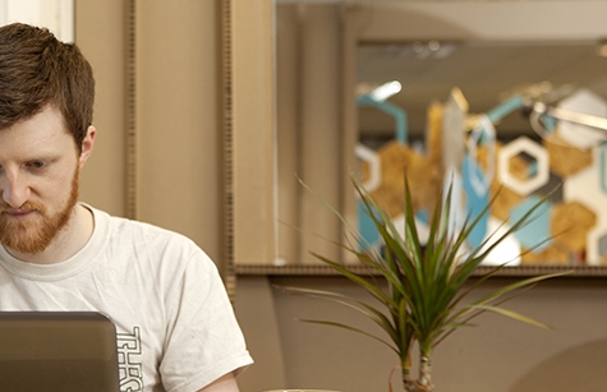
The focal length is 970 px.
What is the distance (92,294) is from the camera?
1.47 metres

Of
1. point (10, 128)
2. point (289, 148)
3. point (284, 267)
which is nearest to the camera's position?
point (10, 128)

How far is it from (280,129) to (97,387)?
384 cm

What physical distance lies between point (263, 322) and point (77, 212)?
782mm

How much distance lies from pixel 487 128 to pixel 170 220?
146 inches

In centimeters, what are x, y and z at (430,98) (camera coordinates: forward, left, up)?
(622, -79, 61)

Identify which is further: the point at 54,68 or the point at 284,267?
the point at 284,267

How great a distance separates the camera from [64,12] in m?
2.29

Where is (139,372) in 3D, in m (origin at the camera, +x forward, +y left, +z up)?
(1.42, 0.24, -0.26)

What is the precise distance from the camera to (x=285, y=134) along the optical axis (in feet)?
15.3

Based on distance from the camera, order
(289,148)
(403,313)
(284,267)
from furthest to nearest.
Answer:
(289,148)
(284,267)
(403,313)

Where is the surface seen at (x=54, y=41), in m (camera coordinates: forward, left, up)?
(1.46, 0.38, 0.23)

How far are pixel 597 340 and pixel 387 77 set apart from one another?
4018 millimetres

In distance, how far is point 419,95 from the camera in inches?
243

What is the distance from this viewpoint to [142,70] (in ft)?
7.64

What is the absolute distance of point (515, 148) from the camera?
17.9 feet

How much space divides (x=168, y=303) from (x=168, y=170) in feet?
2.85

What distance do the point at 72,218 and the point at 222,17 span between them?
0.95 meters

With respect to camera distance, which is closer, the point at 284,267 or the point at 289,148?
the point at 284,267

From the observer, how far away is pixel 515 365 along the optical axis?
2149mm

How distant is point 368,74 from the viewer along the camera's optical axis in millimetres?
5951

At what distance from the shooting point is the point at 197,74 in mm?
2326

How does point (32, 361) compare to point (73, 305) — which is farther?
point (73, 305)
